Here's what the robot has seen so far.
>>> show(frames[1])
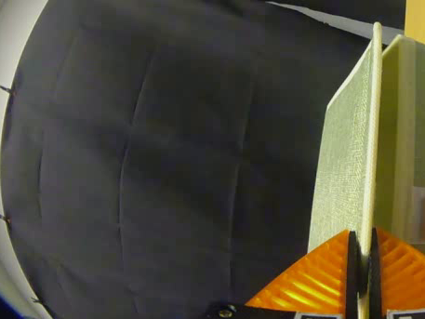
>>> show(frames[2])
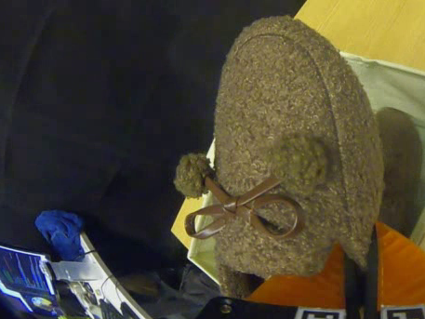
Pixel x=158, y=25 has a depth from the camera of 0.68 metres.
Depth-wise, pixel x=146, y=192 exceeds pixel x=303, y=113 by 0.90 metres.
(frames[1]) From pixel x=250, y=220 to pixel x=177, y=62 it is 0.56 metres.
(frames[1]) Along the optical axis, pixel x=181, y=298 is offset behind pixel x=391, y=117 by 0.73 metres.
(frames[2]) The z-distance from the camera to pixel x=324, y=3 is 0.44 metres.
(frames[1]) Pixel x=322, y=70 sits 0.81 metres from the camera.
